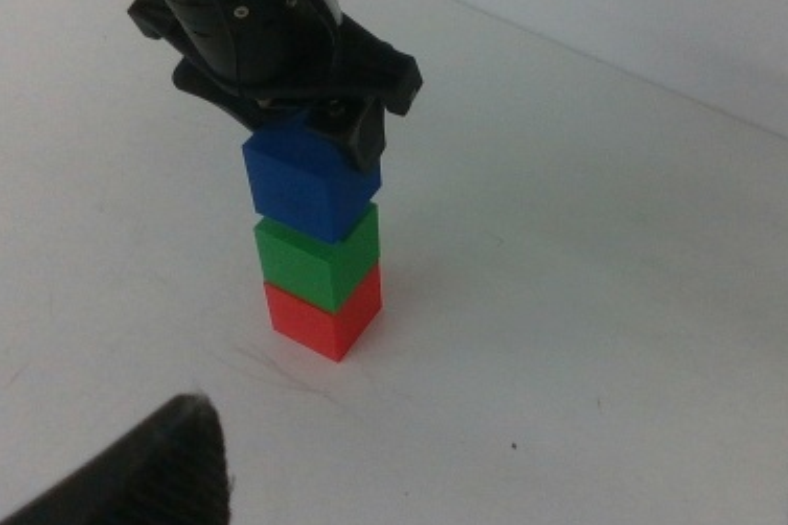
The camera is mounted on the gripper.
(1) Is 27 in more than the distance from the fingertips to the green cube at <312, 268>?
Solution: yes
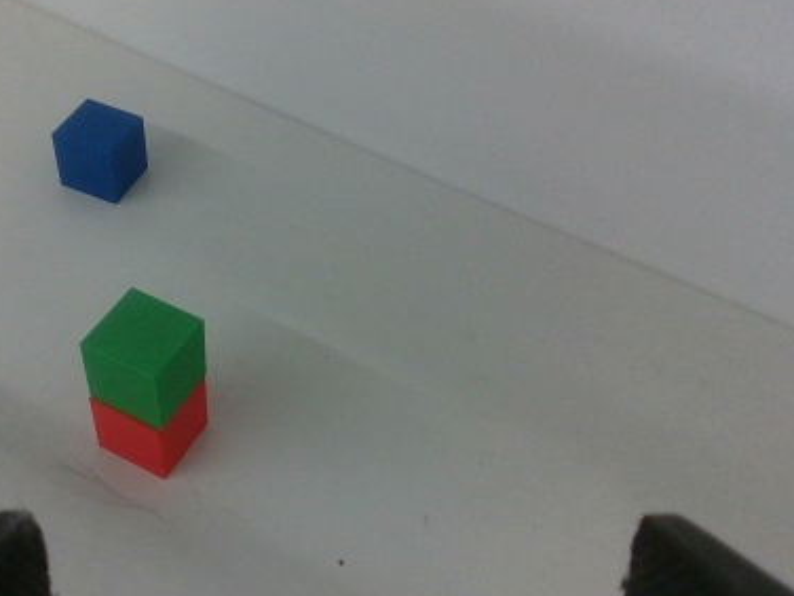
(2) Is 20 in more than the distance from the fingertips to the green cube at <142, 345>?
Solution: yes
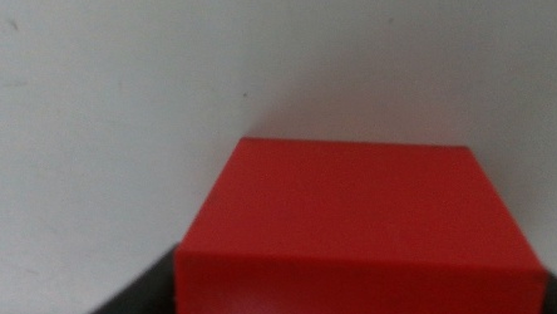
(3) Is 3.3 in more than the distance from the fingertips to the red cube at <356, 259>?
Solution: yes
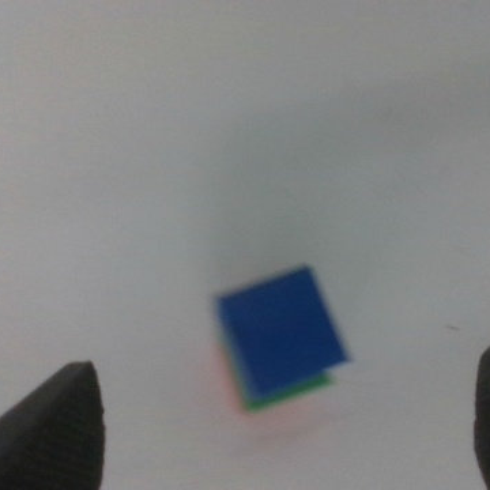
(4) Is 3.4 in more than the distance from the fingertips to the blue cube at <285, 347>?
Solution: no
